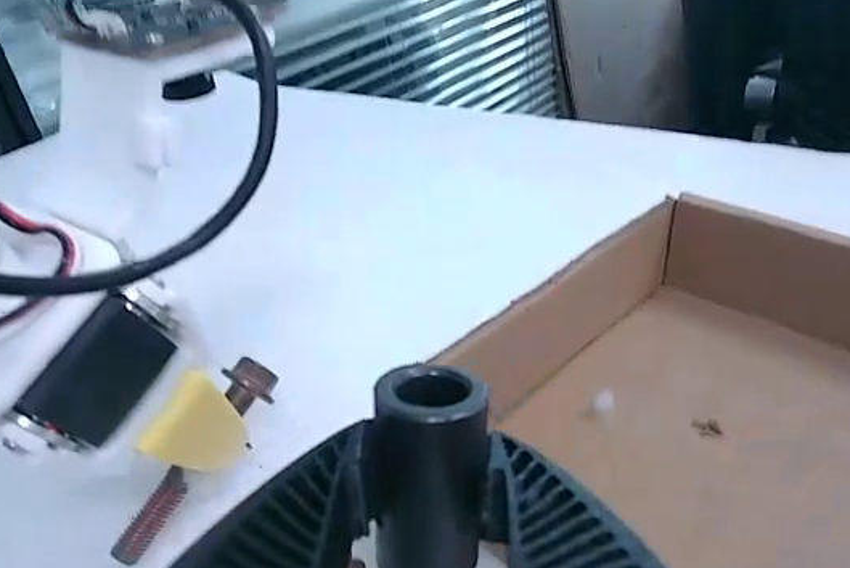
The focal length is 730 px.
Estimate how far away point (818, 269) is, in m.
0.25
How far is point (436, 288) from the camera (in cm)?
34.9
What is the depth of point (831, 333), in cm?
26.2
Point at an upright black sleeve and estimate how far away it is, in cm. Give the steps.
Location: (429, 499)
Edge pixels: (359, 473), (486, 482)
Apparent span = sqrt((486 - 359)**2 + (482 - 473)**2) = 127 px
Physical span ~ 2.1 cm
Depth = focal length * physical span / apparent span = 730 * 2.1 / 127 = 12.1 cm
